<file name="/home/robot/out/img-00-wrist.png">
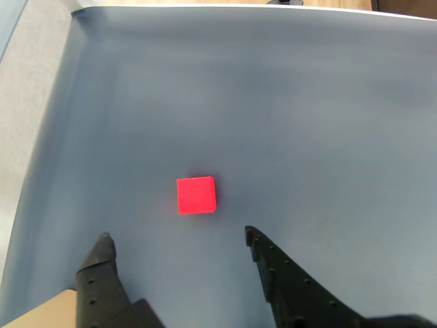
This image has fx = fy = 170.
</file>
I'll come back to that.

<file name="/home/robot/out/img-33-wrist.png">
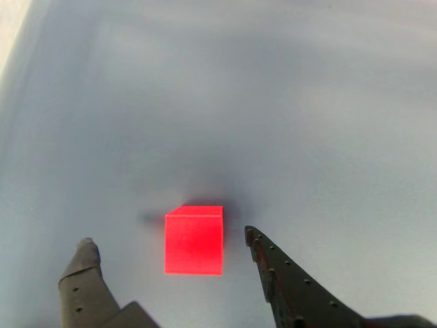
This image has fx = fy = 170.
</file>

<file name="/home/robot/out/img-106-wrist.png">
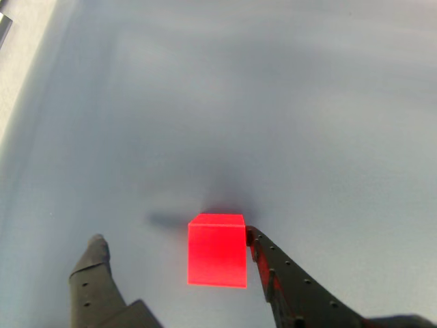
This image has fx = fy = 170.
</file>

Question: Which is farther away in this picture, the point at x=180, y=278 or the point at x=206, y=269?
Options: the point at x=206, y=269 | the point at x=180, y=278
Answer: the point at x=180, y=278

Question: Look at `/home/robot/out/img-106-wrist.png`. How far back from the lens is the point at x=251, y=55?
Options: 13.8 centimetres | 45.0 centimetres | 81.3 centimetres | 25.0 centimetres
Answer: 13.8 centimetres

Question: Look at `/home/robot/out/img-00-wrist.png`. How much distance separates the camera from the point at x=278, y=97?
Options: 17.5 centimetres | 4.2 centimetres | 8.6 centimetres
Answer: 17.5 centimetres

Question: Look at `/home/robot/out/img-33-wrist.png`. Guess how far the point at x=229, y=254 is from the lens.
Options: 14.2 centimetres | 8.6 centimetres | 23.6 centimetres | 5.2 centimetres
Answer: 14.2 centimetres

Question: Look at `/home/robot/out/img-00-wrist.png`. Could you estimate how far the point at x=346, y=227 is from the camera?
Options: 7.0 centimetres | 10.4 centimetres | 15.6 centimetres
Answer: 15.6 centimetres

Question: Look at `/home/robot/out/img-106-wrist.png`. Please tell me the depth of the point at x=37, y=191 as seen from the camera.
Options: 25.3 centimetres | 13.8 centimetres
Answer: 13.8 centimetres

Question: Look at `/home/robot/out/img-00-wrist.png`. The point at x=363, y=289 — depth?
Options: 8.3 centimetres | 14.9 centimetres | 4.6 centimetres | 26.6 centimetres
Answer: 14.9 centimetres

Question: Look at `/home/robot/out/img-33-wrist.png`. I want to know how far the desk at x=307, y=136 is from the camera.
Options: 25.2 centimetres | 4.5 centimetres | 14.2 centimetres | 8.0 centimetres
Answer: 14.2 centimetres

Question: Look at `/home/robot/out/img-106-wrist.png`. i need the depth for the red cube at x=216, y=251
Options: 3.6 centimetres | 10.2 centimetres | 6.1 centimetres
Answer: 10.2 centimetres

